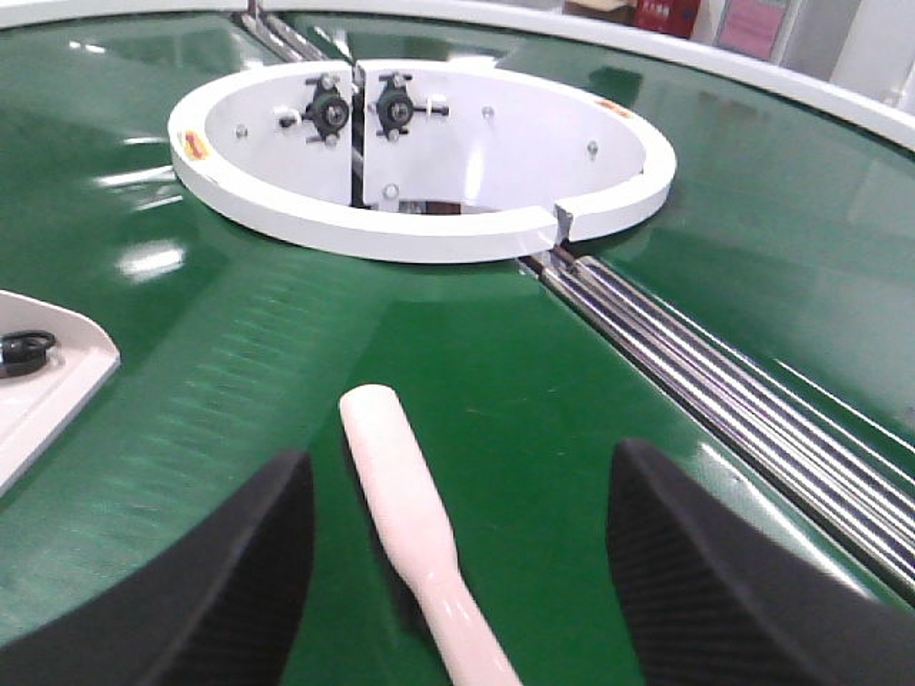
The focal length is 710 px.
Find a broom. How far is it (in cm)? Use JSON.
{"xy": [408, 500], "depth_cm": 38.5}
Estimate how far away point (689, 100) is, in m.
1.298
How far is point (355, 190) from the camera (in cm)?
120.9
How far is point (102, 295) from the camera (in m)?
0.606
